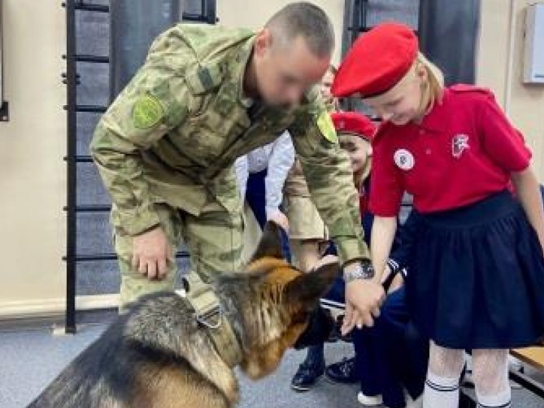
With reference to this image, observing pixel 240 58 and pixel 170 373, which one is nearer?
pixel 170 373

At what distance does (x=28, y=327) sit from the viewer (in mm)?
3228

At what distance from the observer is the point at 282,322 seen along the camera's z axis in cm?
126

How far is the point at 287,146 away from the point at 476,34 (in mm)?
1598

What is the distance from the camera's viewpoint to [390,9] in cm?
364

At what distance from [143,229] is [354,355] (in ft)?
5.15

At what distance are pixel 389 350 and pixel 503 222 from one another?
0.90 meters

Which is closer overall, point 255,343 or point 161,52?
point 255,343

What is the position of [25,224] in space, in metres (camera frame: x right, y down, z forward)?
(-1.43, 0.12, 3.21)

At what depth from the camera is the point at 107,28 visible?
3146mm

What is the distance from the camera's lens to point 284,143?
7.91 feet

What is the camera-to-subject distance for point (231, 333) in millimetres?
1208

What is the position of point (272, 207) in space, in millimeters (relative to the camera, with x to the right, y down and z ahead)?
(2, 16, 2447)

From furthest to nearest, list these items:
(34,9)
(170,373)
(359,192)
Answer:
(34,9) → (359,192) → (170,373)

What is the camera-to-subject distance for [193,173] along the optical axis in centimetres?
167

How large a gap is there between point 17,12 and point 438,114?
2600 mm

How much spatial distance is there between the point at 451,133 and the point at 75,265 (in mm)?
2388

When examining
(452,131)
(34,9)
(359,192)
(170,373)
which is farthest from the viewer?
(34,9)

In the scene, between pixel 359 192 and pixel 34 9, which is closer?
pixel 359 192

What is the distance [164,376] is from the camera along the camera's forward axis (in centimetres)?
112

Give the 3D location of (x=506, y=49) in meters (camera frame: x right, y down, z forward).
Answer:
(1.69, -1.11, 3.89)

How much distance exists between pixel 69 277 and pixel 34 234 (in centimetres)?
40

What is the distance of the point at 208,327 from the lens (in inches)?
47.3
